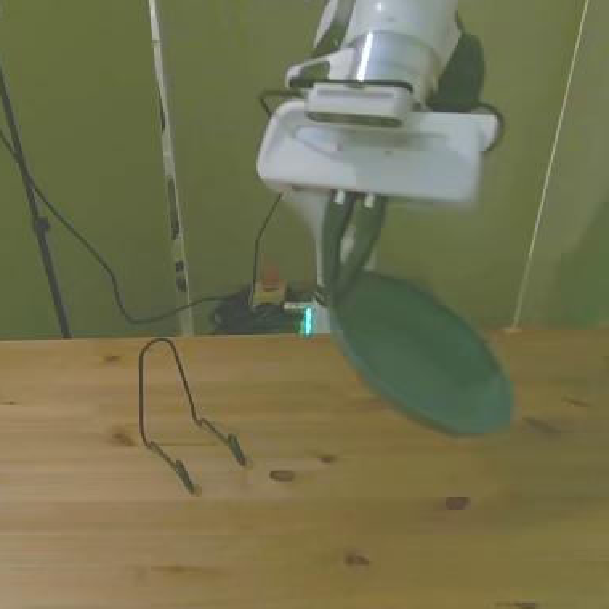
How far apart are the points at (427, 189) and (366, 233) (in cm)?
6.0
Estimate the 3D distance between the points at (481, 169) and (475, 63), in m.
0.18
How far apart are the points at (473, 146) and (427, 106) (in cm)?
6.1
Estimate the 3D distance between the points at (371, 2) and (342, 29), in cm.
4.6
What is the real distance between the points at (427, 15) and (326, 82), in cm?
9.7
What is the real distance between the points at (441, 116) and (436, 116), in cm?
0.4
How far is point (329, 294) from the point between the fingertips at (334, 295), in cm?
0.7
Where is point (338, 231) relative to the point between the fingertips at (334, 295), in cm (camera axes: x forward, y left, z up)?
-0.7, -0.3, 5.6
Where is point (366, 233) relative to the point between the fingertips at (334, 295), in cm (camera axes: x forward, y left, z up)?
-1.7, -2.6, 5.2
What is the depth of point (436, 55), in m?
0.53
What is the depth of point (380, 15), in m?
0.53
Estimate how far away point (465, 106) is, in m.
0.53
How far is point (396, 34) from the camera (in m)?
0.52
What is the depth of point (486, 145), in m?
0.52
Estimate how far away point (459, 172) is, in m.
0.51
